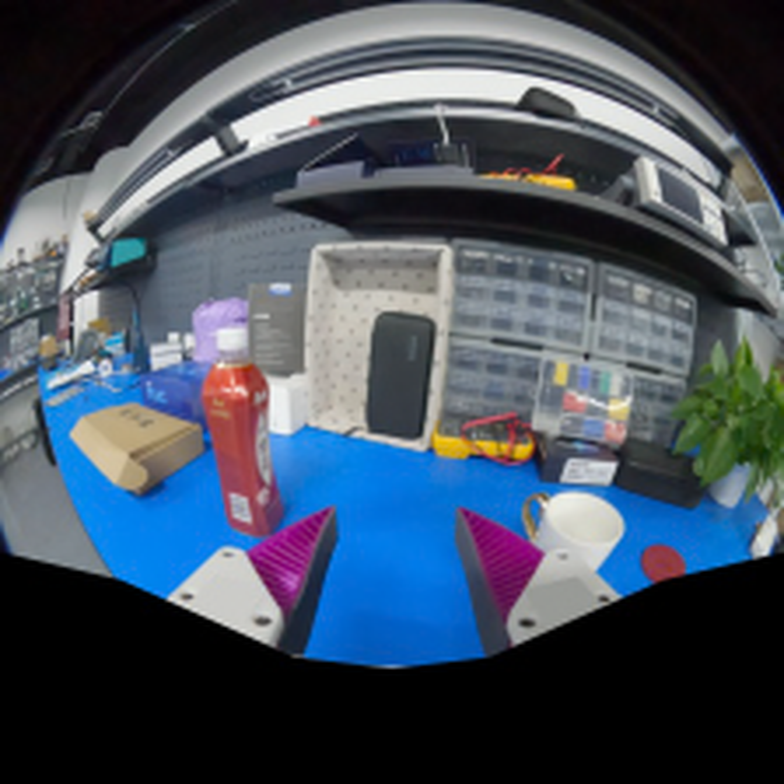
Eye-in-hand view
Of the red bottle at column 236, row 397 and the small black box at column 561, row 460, the red bottle is taller.
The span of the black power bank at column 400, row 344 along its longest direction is 215 millimeters.
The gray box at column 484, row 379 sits 568 millimeters from the camera.
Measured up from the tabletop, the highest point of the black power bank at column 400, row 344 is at 221 millimeters.
